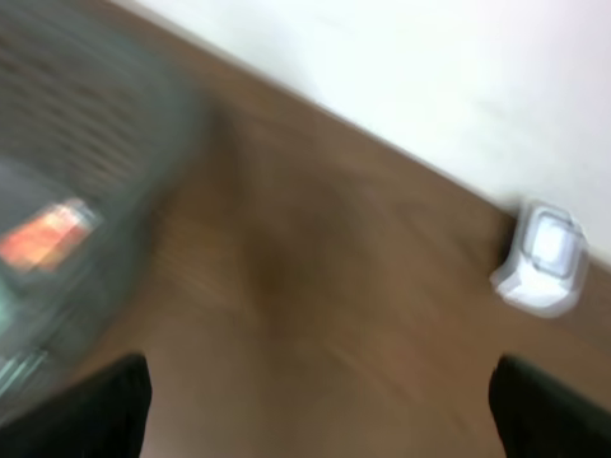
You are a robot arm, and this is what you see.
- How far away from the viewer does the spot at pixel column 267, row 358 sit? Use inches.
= 18.8
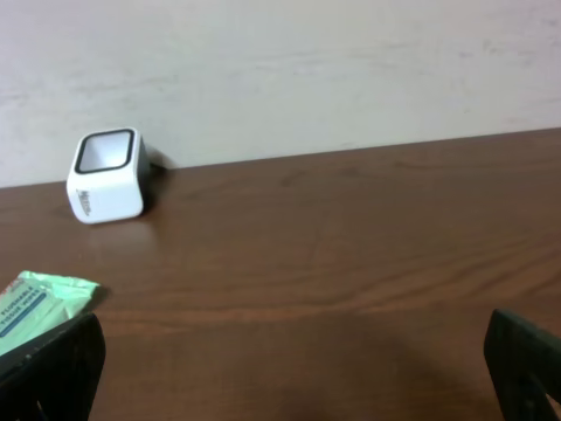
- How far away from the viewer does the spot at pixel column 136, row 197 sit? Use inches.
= 18.8
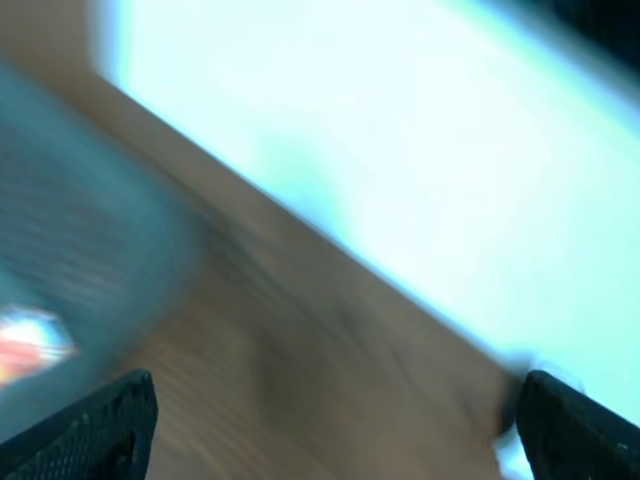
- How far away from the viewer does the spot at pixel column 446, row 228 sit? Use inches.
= 22.1
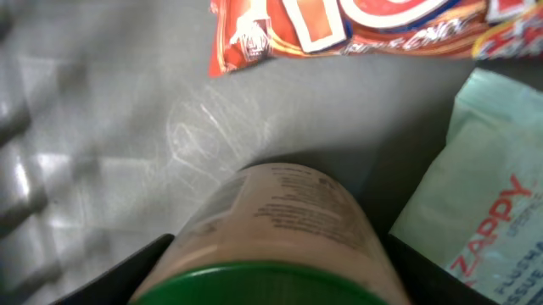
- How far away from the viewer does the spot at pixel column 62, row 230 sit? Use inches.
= 4.8
